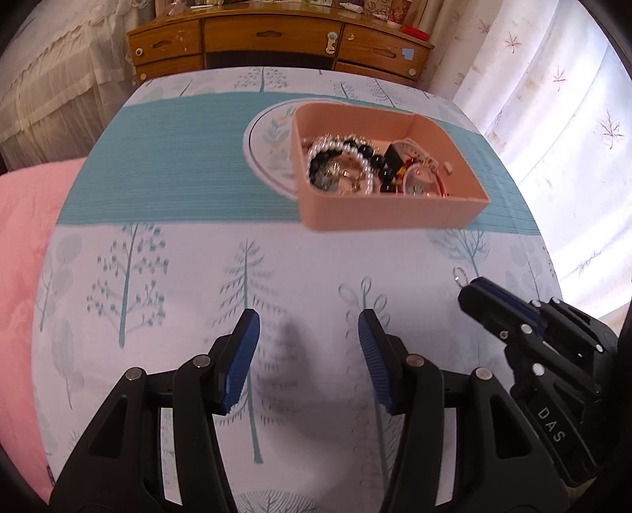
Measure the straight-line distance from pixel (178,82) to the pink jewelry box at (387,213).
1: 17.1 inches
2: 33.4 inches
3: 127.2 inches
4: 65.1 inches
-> 1
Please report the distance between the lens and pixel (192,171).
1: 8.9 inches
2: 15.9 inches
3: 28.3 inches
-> 1
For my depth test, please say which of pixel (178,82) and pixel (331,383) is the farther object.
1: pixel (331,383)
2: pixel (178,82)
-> 2
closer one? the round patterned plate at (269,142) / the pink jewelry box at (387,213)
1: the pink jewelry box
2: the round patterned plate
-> 1
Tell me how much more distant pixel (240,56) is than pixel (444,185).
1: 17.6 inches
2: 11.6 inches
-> 1
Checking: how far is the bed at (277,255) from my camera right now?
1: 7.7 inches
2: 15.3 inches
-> 1
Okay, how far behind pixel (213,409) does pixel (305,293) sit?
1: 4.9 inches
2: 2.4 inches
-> 1
